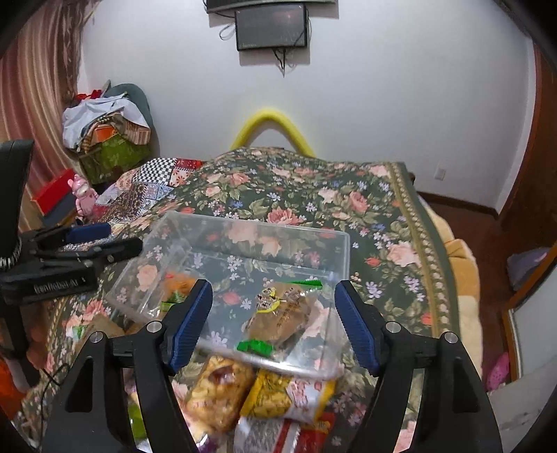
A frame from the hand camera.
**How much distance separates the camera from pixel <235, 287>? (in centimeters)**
28.3 centimeters

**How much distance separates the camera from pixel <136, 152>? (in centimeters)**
125.7 centimeters

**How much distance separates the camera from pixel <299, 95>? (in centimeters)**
109.3 centimeters

